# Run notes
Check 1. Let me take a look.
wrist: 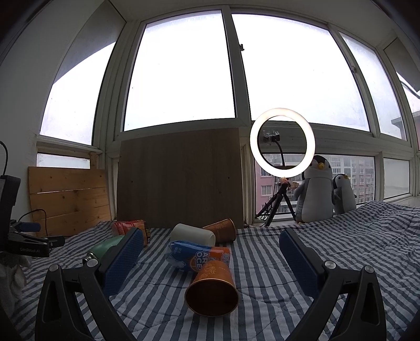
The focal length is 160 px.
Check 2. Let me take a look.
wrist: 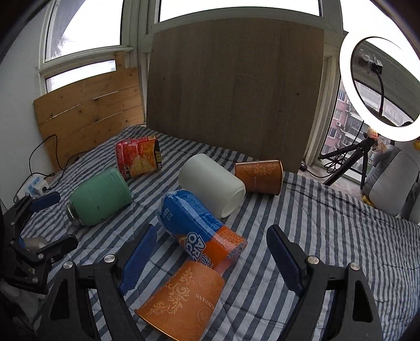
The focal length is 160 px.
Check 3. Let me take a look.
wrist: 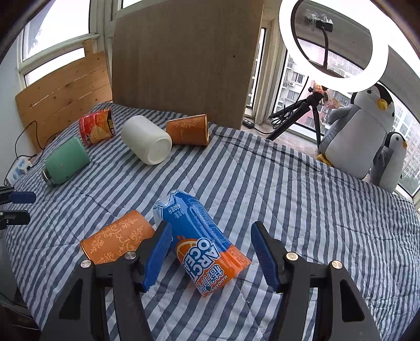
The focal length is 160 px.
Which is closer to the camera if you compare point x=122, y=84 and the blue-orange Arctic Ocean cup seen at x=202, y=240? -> The blue-orange Arctic Ocean cup seen at x=202, y=240.
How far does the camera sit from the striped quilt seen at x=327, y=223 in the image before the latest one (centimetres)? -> Around 24.9 cm.
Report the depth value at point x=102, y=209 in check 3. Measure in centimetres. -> Around 23.0 cm.
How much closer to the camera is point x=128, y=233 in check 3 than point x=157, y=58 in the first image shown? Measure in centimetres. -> 55.6 cm.
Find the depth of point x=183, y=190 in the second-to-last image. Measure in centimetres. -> Around 23.0 cm.
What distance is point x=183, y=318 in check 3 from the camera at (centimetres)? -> Around 13.9 cm.
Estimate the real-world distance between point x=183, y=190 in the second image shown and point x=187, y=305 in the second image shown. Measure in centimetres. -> Around 15.5 cm.
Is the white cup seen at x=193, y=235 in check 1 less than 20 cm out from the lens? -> No.
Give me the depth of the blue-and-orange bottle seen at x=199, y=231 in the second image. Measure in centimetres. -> Around 17.8 cm.
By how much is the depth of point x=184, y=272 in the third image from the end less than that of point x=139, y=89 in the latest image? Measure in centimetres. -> 15.9 cm.
